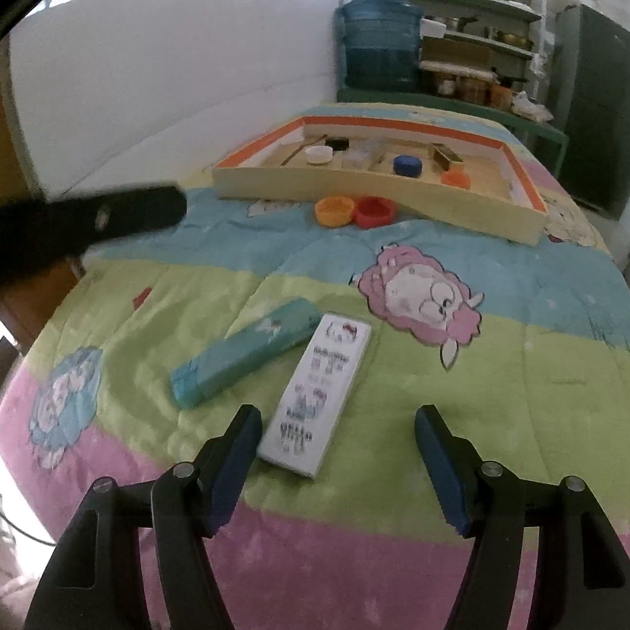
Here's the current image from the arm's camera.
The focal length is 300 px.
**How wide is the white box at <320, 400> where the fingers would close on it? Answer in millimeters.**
I'd estimate 26 mm.

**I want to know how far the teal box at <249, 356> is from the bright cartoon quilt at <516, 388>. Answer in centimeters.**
They're about 13.1 cm apart.

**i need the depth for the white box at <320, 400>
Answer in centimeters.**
About 12.1 cm from the camera.

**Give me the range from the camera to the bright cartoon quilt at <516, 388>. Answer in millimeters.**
The bright cartoon quilt at <516, 388> sits about 130 mm away.

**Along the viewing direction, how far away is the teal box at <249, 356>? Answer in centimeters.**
Roughly 13.5 cm from the viewpoint.

